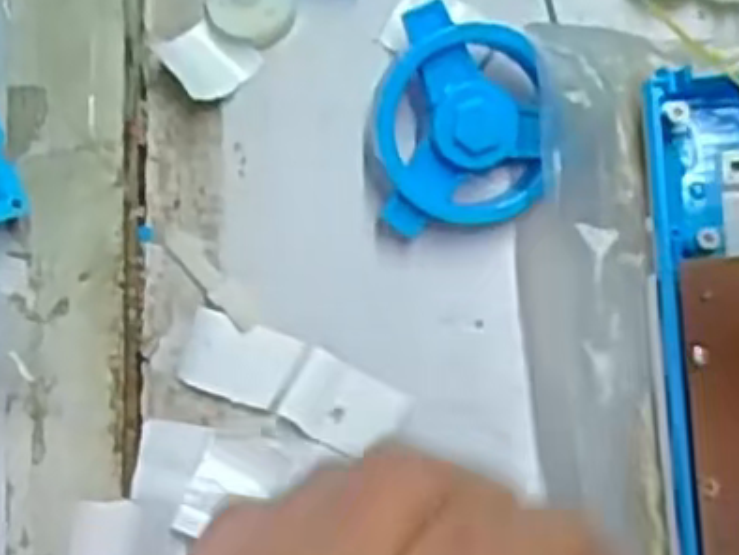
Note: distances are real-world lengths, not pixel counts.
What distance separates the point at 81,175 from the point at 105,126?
0.046ft

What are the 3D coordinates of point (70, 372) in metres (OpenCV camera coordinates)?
(-0.075, 0.024, 0.296)

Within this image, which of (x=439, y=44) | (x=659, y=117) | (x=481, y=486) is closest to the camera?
(x=481, y=486)

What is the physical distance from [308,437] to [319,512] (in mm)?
76

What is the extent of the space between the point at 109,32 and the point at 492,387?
134 mm

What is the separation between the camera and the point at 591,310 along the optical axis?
0.882 feet

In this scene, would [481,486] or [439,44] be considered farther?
[439,44]

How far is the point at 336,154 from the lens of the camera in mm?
313

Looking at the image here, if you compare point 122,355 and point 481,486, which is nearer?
point 481,486

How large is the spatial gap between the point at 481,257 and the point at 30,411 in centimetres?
12.0

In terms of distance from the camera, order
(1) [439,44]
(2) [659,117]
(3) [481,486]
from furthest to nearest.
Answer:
(1) [439,44] > (2) [659,117] > (3) [481,486]

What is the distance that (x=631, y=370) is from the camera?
0.26 m

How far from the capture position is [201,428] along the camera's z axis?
30.1cm

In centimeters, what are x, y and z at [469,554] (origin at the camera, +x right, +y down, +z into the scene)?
(1.7, 4.7, 20.0)

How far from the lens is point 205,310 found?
30.6 centimetres

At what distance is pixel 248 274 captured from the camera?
308mm

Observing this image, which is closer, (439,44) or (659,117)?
(659,117)

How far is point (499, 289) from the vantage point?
0.30 m

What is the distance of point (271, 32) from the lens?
314 mm

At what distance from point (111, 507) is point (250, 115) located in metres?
0.11

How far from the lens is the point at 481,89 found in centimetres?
29.4

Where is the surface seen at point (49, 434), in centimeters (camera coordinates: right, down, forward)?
(-8.0, 3.9, 29.4)

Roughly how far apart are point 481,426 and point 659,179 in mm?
78
